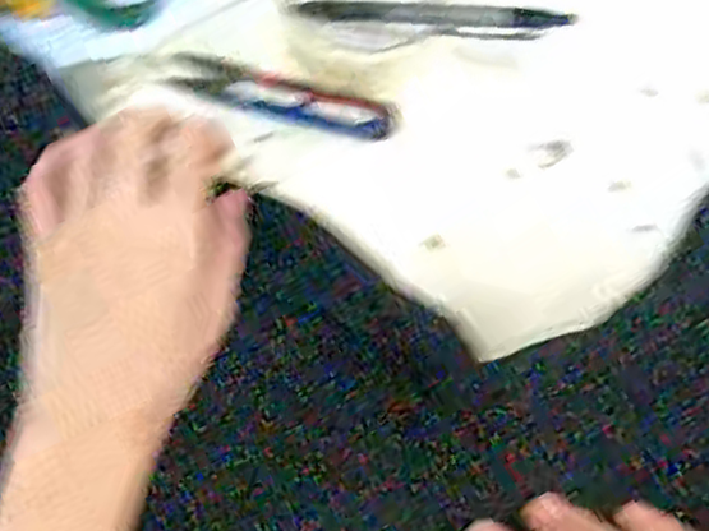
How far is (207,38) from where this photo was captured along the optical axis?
46.1 centimetres

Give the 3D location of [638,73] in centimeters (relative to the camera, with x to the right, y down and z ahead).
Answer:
(13.7, -9.3, 46.2)

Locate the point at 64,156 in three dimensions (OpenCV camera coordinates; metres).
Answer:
(-0.112, -0.042, 0.350)

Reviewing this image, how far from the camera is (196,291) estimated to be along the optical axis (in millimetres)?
352

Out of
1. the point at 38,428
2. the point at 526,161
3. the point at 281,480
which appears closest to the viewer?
the point at 38,428

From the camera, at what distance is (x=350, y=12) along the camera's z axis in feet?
1.523

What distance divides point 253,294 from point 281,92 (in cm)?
12.1

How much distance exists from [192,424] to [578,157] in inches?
8.50

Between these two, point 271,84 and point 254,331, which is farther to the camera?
point 271,84

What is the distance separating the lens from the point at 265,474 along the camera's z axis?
347 millimetres

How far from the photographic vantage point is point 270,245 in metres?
0.380

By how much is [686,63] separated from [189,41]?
0.244m

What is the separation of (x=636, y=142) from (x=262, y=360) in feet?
0.672

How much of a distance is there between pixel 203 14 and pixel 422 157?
0.139 m

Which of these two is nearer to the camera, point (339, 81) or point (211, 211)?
point (211, 211)

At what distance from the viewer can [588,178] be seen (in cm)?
42.9

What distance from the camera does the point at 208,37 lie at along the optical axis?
0.462 metres

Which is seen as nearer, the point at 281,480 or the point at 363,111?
the point at 281,480

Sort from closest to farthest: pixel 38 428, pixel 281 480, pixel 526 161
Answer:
pixel 38 428 → pixel 281 480 → pixel 526 161

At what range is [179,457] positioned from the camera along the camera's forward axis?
336 millimetres

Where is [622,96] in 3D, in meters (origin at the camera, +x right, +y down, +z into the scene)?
(0.128, -0.081, 0.453)

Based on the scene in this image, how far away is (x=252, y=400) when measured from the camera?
1.170 ft

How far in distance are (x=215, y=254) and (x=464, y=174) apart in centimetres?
12.9
